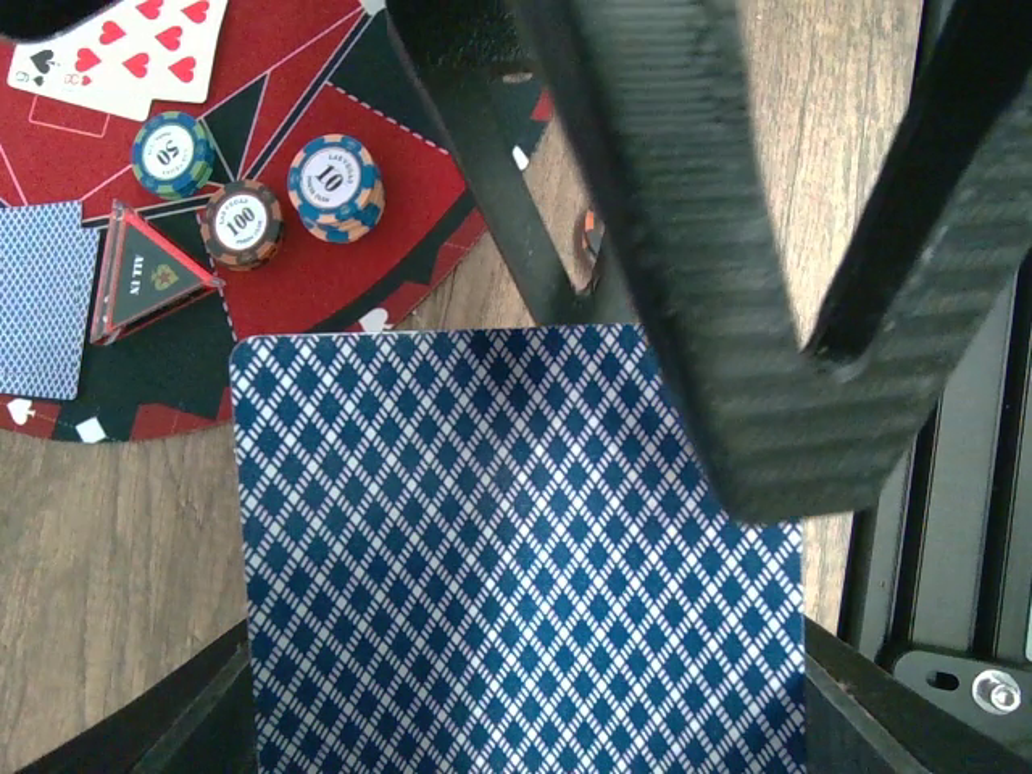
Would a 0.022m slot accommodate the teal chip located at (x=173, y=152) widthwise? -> no
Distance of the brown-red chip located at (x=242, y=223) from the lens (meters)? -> Its depth is about 0.287m.
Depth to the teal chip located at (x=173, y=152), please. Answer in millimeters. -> Roughly 295mm from the viewpoint.
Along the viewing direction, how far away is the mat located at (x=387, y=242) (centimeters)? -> Roughly 28.7cm.
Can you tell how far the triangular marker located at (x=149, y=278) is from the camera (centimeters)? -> Looks like 29.6cm.
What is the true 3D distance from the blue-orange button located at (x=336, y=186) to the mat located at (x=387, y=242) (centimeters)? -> They're about 3.2cm apart.
